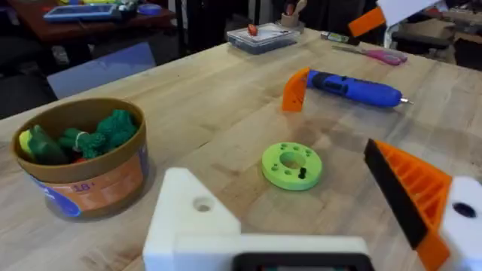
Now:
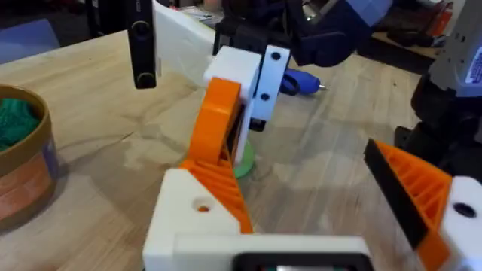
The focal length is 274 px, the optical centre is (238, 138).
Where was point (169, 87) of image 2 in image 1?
[243, 100]
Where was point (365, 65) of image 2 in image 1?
[462, 75]
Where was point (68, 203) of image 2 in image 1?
[154, 198]
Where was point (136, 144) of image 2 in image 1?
[212, 151]
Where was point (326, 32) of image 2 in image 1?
moved
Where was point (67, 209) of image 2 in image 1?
[153, 203]
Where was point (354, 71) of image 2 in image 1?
[447, 82]
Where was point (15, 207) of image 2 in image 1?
[116, 196]
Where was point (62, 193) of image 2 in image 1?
[150, 189]
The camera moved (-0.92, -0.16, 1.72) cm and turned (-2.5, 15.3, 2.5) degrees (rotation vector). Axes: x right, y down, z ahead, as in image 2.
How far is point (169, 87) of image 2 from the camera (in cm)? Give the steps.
In image 1: (243, 100)
Lens distortion: small
Corrected for the turn = (243, 100) rotated by (2.5, -15.3, -2.5) degrees = (166, 88)
Disparity in x = 166 - 169 = -3 px, too small to triangulate
Estimated depth ~ 54.1 cm
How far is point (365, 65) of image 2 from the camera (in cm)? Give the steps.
In image 1: (462, 75)
Lens distortion: small
Corrected for the turn = (462, 75) rotated by (2.5, -15.3, -2.5) degrees = (359, 66)
Disparity in x = 359 - 365 = -6 px, too small to triangulate
Estimated depth ~ 83.7 cm
